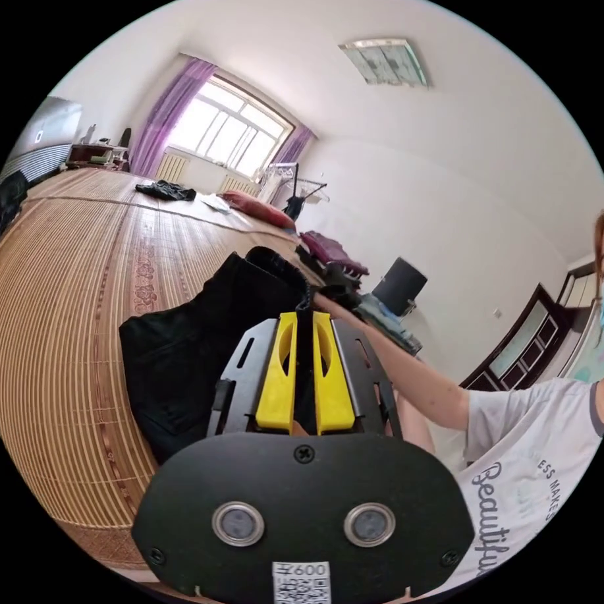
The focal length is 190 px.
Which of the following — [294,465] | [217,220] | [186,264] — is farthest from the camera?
[217,220]

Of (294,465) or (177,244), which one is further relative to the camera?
(177,244)

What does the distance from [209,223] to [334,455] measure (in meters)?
1.638

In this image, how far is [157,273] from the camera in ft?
1.966

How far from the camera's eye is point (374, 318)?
52.53 inches

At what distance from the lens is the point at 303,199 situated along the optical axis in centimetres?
424.9

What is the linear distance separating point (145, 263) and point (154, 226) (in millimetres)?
429

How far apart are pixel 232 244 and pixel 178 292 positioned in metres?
0.734

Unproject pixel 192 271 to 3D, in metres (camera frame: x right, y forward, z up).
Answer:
(-0.487, 0.742, 0.140)

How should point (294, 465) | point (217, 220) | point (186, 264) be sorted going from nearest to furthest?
point (294, 465) < point (186, 264) < point (217, 220)

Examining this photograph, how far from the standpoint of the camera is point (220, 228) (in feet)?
4.464

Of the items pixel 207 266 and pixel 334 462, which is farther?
pixel 207 266

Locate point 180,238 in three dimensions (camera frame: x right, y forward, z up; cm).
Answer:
(-69.3, 90.2, 37.0)

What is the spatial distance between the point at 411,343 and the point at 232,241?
5.146 feet

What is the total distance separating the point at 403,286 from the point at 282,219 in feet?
8.492

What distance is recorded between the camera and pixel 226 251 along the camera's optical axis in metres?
1.083

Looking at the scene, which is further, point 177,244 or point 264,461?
point 177,244

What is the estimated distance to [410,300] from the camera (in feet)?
11.273

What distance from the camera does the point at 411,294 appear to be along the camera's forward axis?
11.041 feet

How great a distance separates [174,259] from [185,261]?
5.3 cm

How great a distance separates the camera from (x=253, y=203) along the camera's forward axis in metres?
2.143

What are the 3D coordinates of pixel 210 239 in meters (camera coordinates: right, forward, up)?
(-0.600, 1.103, 0.417)

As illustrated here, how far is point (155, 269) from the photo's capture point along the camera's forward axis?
1.994ft
